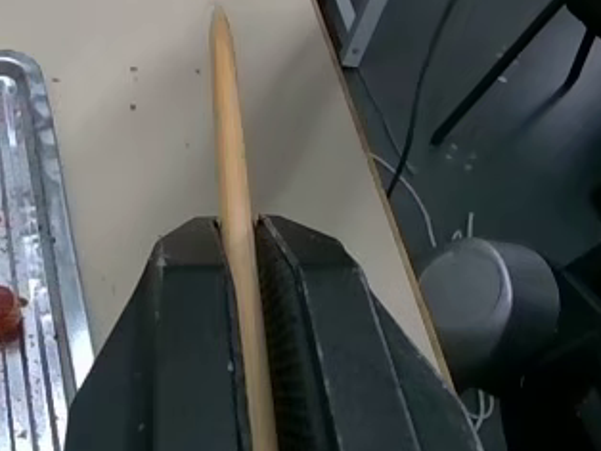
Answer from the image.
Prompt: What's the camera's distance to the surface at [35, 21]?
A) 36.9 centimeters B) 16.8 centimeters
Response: A

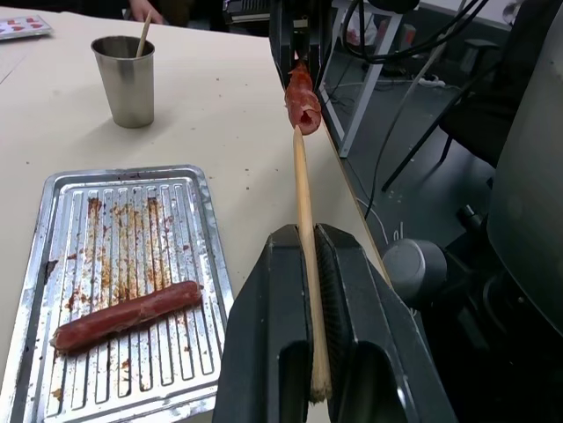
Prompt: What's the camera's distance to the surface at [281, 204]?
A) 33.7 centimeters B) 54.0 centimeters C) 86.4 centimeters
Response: A

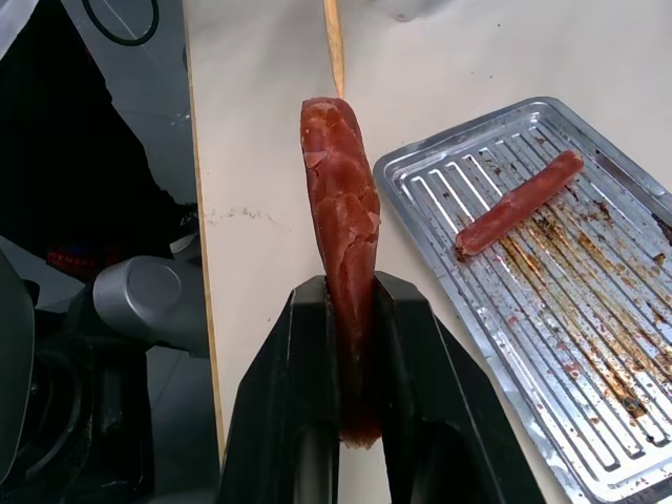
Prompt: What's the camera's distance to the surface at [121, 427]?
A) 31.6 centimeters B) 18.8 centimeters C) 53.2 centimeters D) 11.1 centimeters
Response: A

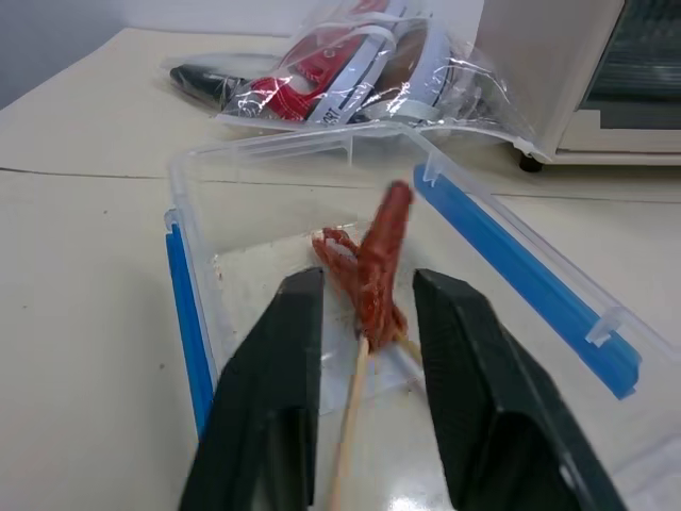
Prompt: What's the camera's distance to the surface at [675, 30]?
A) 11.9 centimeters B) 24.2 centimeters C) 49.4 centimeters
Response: B

